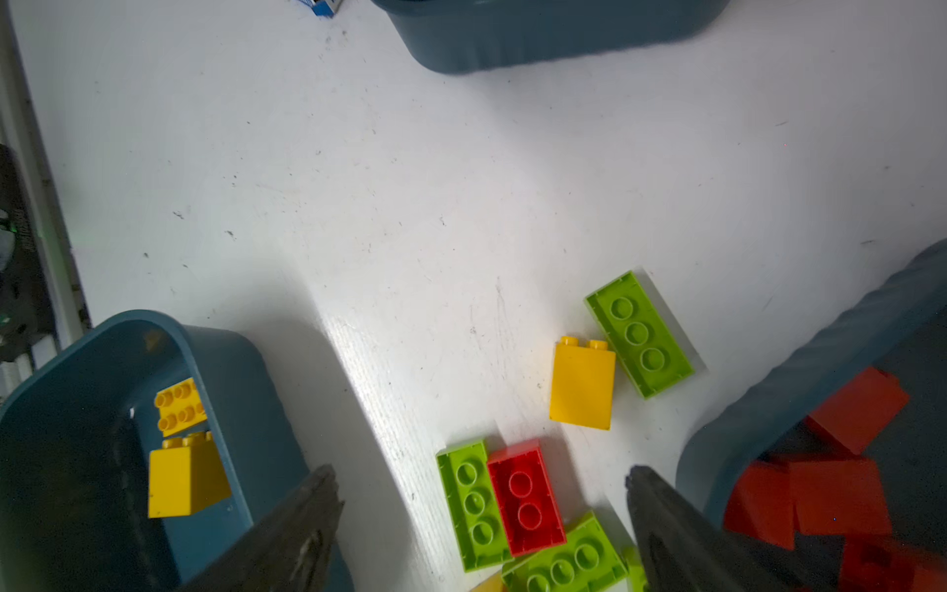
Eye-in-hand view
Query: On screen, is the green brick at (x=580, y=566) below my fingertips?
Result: yes
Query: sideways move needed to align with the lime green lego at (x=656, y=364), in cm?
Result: 10.5 cm right
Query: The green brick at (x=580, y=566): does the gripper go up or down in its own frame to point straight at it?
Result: down
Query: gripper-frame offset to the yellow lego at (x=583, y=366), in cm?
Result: 5.8 cm right, 2.6 cm down, 8.1 cm forward
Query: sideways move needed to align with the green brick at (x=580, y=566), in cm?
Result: 5.8 cm right
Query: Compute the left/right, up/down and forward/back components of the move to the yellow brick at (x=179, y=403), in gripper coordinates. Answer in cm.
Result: 21.9 cm left, 9.1 cm down, 12.4 cm forward
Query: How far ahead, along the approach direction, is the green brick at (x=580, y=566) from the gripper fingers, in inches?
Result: about 1.5 in
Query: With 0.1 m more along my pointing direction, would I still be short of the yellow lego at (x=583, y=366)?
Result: no
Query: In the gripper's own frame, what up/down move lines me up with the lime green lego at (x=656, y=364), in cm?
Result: 3.4 cm down
